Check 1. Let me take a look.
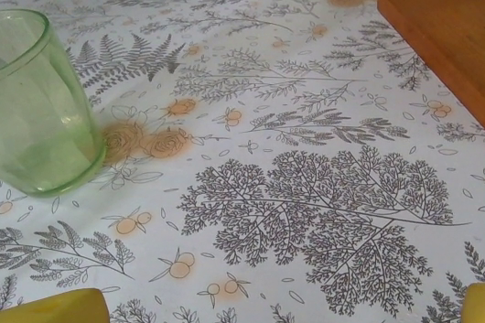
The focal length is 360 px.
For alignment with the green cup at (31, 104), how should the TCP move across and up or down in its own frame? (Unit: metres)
Roughly 0.129 metres left and 0.024 metres up.
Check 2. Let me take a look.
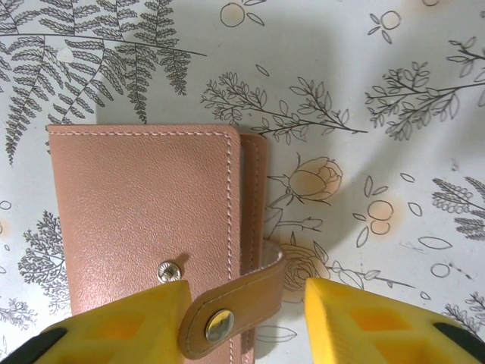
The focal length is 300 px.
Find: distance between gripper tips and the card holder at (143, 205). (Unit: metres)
roughly 0.046 metres
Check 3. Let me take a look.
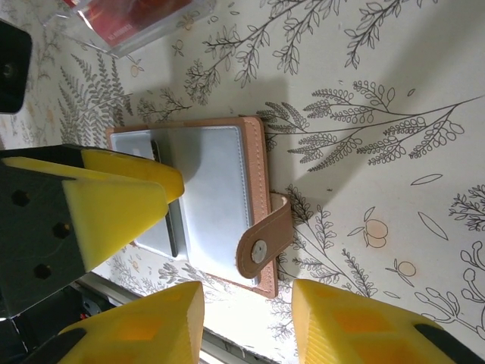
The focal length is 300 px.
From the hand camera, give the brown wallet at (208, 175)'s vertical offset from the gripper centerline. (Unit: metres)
About 0.002 metres up.
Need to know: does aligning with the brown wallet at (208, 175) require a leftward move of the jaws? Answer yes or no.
Yes.
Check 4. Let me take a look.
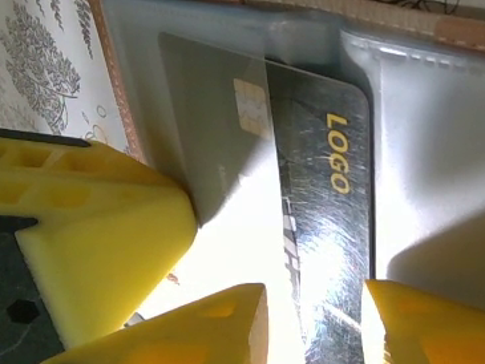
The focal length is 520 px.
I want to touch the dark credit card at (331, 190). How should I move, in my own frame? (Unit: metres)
Should be 0.003 metres right, 0.019 metres up and 0.009 metres forward.
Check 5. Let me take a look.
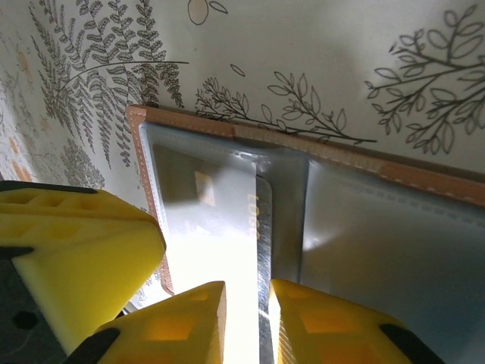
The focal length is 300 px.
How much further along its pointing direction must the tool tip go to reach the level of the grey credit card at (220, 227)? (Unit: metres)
0.024 metres more.
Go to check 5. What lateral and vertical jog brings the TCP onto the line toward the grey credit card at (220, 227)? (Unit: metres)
Just 0.010 metres left and 0.009 metres up.
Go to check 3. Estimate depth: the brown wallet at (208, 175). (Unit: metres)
The brown wallet at (208, 175) sits about 0.174 metres away.
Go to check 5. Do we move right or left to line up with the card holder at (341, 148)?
right
